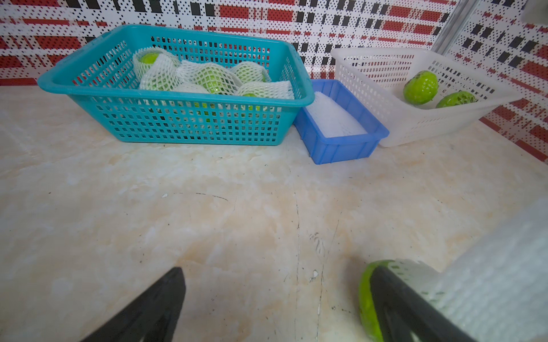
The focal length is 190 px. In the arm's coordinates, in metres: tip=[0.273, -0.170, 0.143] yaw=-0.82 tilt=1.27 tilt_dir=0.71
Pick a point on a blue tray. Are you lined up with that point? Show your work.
Blue tray: at (341, 148)
Where the gripper would land if lowered straight down: (260, 327)
Error right in the picture ≈ 0.123 m
Error up in the picture ≈ 0.223 m
Picture right, in the arm's axes = (cos(yaw), sin(yaw)) = (cos(-0.82), sin(-0.82)) = (0.682, -0.731)
Picture up, in the arm's axes = (-sin(yaw), cos(yaw)) = (0.731, 0.682)
Move = error right × picture right + error up × picture up = 0.123 × (0.682, -0.731) + 0.223 × (0.731, 0.682) = (0.247, 0.062) m
New position = tip + move = (0.273, -0.170) + (0.247, 0.062) = (0.520, -0.108) m
Distance to move = √(0.247² + 0.062²) = 0.255 m
Lined up (within 0.02 m)? 0.255 ≥ 0.02, so no
